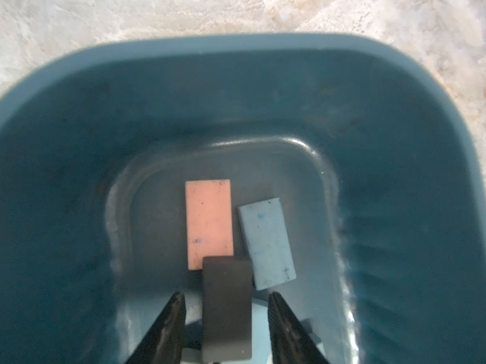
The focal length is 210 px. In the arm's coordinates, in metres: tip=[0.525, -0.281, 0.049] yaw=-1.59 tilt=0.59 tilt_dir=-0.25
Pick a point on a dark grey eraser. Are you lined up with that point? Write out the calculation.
Dark grey eraser: at (227, 328)
Where the gripper would land: (226, 294)
Gap right in the picture ~ 0.000 m
Gap up in the picture ~ -0.015 m
Picture right, in the arm's axes = (cos(yaw), sin(yaw)) = (cos(-1.59), sin(-1.59)) = (-0.019, -1.000)
Picture up, in the arm's axes = (-sin(yaw), cos(yaw)) = (1.000, -0.019)
Move = gap right * picture right + gap up * picture up = 0.000 * (-0.019, -1.000) + (-0.015) * (1.000, -0.019) = (-0.015, 0.000) m
Goal = tip + move = (0.525, -0.281) + (-0.015, 0.000) = (0.510, -0.281) m
Distance to move = sqrt((-0.015)**2 + 0.000**2) = 0.015 m
Lined up (within 0.02 m)? 0.015 < 0.02, so yes
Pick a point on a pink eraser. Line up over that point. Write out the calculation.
Pink eraser: at (209, 224)
Where the gripper would land: (226, 294)
Gap right in the picture ~ -0.009 m
Gap up in the picture ~ 0.031 m
Picture right, in the arm's axes = (cos(yaw), sin(yaw)) = (cos(-1.59), sin(-1.59)) = (-0.019, -1.000)
Picture up, in the arm's axes = (-sin(yaw), cos(yaw)) = (1.000, -0.019)
Move = gap right * picture right + gap up * picture up = -0.009 * (-0.019, -1.000) + 0.031 * (1.000, -0.019) = (0.031, 0.008) m
Goal = tip + move = (0.525, -0.281) + (0.031, 0.008) = (0.556, -0.273) m
Distance to move = sqrt(0.031**2 + 0.008**2) = 0.032 m
Lined up before moving (within 0.02 m)? 0.032 >= 0.02, so no
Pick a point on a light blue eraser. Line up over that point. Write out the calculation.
Light blue eraser: at (267, 243)
Where the gripper would land: (226, 294)
Gap right in the picture ~ 0.025 m
Gap up in the picture ~ 0.020 m
Picture right, in the arm's axes = (cos(yaw), sin(yaw)) = (cos(-1.59), sin(-1.59)) = (-0.019, -1.000)
Picture up, in the arm's axes = (-sin(yaw), cos(yaw)) = (1.000, -0.019)
Move = gap right * picture right + gap up * picture up = 0.025 * (-0.019, -1.000) + 0.020 * (1.000, -0.019) = (0.020, -0.025) m
Goal = tip + move = (0.525, -0.281) + (0.020, -0.025) = (0.545, -0.306) m
Distance to move = sqrt(0.020**2 + (-0.025)**2) = 0.032 m
Lined up before moving (within 0.02 m)? 0.032 >= 0.02, so no
